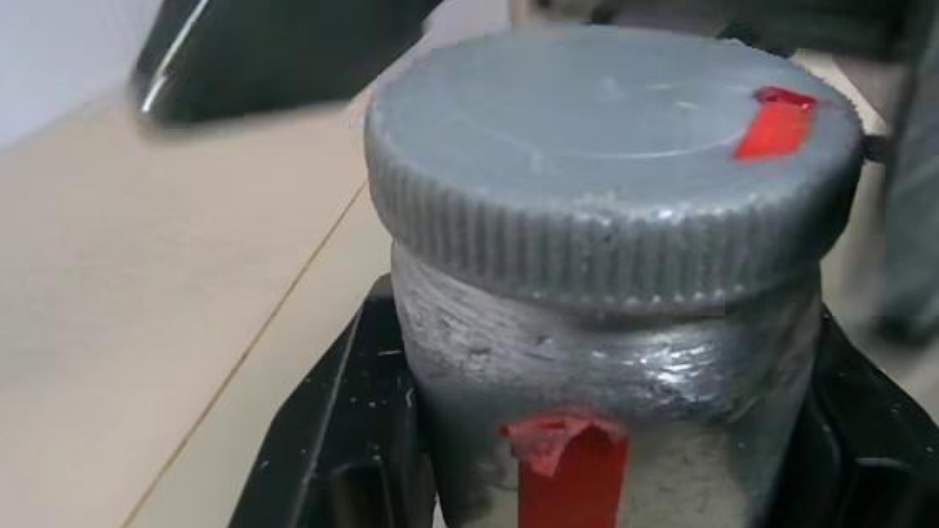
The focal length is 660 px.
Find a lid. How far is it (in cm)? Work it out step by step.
Pixel: (553, 161)
Opposite edges: (365, 142), (851, 194)
Span in the image = √((851 − 365)² + (194 − 142)²) = 489 px
Physical span ≈ 4.3 cm
Depth = focal length × physical span / span in the image = 660 × 4.3 / 489 = 5.8 cm
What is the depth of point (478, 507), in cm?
6.8
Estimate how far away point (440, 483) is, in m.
0.07
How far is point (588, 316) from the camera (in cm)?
5.3
